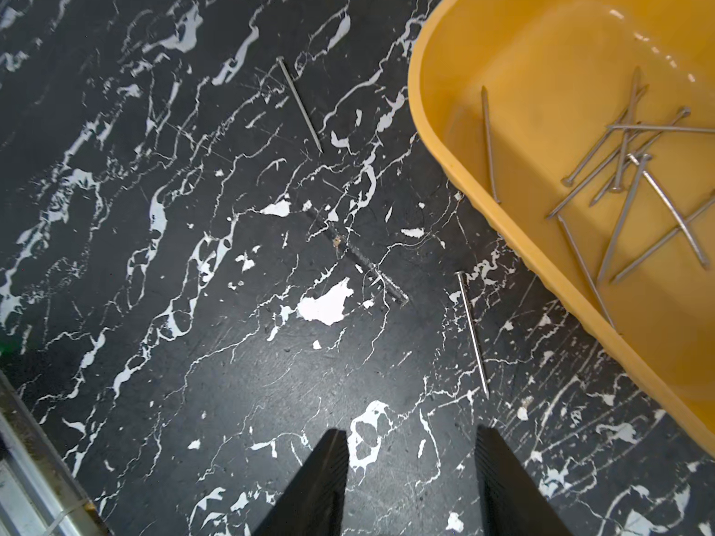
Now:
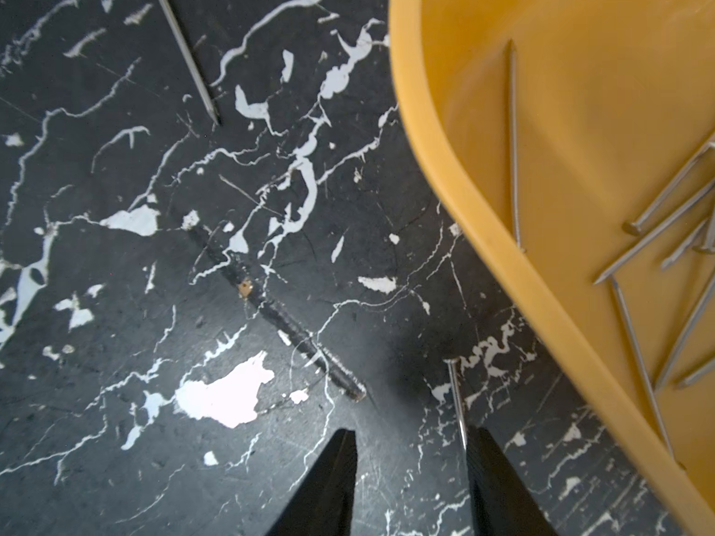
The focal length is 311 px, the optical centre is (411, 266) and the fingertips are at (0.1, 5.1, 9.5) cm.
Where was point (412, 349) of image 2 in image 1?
[435, 271]
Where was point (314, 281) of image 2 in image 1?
[375, 234]
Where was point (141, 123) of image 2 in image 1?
[282, 156]
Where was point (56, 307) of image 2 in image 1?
[236, 259]
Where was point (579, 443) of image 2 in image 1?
[550, 327]
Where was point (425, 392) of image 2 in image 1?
[445, 297]
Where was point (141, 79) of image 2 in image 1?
[282, 134]
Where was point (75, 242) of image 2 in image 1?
[246, 223]
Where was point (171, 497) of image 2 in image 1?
[294, 370]
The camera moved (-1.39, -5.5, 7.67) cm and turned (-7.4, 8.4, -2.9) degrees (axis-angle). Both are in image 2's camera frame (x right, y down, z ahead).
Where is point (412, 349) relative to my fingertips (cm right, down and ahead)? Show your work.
Same point in image 1: (435, 271)
Lens distortion: small
Corrected for the turn = (435, 271) rotated by (7.4, -8.4, 2.9) degrees = (390, 231)
Disparity in y = 231 − 349 = -118 px
Pixels from centre = 231 − 266 = -35 px
Depth = (focal length × move down − pixels from centre × move ahead) ÷ disparity = (311 × (-5.5) − (-35) × 7.67) ÷ (-118) = (-1710.5 − (-268.45)) ÷ (-118) = -1442.05 ÷ (-118) = 12.2 cm
Right of the camera ≈ 0.0 cm
Down from the camera ≈ 3.0 cm
Offset = (right, down, depth) − fingertips = (0.0, 3.0, 12.2) − (0.1, 5.1, 9.5) = (-0.1, -2.1, 2.7) cm
Between the fingers? no
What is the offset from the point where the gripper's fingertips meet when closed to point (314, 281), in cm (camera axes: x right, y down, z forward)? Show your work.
Same point in image 1: (375, 234)
Lens distortion: small
Corrected for the turn = (375, 234) rotated by (7.4, -8.4, 2.9) degrees = (329, 188)
Disparity in y = 188 − 281 = -93 px
Pixels from centre = 188 − 266 = -78 px
Depth = (focal length × move down − pixels from centre × move ahead) ÷ disparity = (311 × (-5.5) − (-78) × 7.67) ÷ (-93) = (-1710.5 − (-598.26)) ÷ (-93) = -1112.24 ÷ (-93) = 12.0 cm
Right of the camera = (x − centre x) × depth ÷ focal length = (314 − 411) × 12.0 ÷ 311 = -3.7 cm
Down from the camera = (y − centre y) × depth ÷ focal length = (281 − 266) × 12.0 ÷ 311 = 0.6 cm
Offset = (right, down, depth) − fingertips = (-3.7, 0.6, 12.0) − (0.1, 5.1, 9.5) = (-3.8, -4.5, 2.5) cm
Between the fingers? no
